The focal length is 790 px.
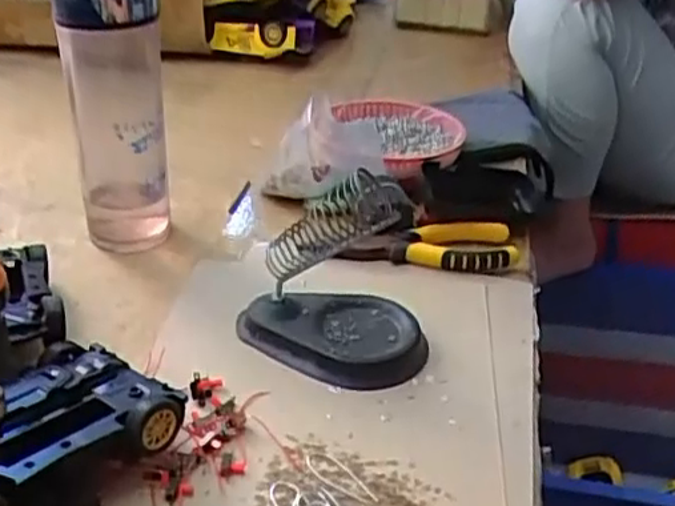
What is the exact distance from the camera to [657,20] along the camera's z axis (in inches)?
38.85

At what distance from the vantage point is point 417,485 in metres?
0.399

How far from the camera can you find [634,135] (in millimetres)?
1034

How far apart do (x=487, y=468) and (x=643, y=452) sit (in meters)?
1.090

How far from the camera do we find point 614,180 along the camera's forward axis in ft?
3.547

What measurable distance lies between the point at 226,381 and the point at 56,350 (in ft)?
0.314

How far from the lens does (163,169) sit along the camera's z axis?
0.580 meters

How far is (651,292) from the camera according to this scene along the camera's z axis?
1.239 m

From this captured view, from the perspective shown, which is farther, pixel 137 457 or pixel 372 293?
pixel 372 293

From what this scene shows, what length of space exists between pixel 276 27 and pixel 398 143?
32.4 centimetres

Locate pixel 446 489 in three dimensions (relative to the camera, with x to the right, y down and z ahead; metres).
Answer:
(0.055, 0.118, 0.395)

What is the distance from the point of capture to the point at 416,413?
0.445 meters

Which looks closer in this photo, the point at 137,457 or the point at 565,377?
the point at 137,457

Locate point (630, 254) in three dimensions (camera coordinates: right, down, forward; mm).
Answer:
(442, 3, 1195)

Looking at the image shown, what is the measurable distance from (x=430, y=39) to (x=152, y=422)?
75.2 centimetres

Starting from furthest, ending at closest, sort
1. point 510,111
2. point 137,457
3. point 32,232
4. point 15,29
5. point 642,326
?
point 642,326 → point 15,29 → point 510,111 → point 32,232 → point 137,457

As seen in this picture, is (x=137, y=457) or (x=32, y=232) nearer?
(x=137, y=457)

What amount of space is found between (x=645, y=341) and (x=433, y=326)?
0.864 meters

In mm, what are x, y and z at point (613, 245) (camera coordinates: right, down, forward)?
(408, -11, 1171)

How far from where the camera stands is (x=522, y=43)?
2.905 ft

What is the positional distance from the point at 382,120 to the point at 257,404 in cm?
36.2

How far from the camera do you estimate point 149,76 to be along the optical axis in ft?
1.754

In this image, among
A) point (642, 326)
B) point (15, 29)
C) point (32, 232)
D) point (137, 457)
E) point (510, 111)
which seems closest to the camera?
point (137, 457)
